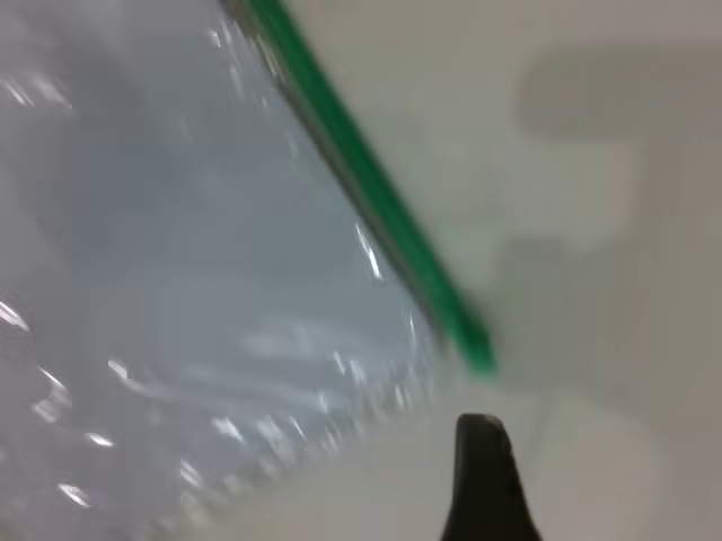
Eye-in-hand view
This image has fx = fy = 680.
### Which of these two is further from the camera: the spot at (222, 457), the spot at (311, 105)?
The spot at (222, 457)

### Does the spot at (501, 187) lie beyond 50 cm of the camera? Reply YES or NO.
NO

### how far away is the spot at (519, 239) from the spot at (222, 457)
A rough figure will do.
15 cm

### What's the 3D distance the spot at (644, 23) to the spot at (501, 187)? A rough figure will do.
7 cm

### the depth at the spot at (531, 143)? A rough figure will do.
23 cm

### Report the point-to-point distance between the spot at (311, 105) and the spot at (531, 143). A rough figure will do.
8 cm

### What's the depth to the spot at (644, 23)? A rough figure will do.
22 cm

### Estimate depth: the spot at (540, 175). A rough figure will do.
24 cm

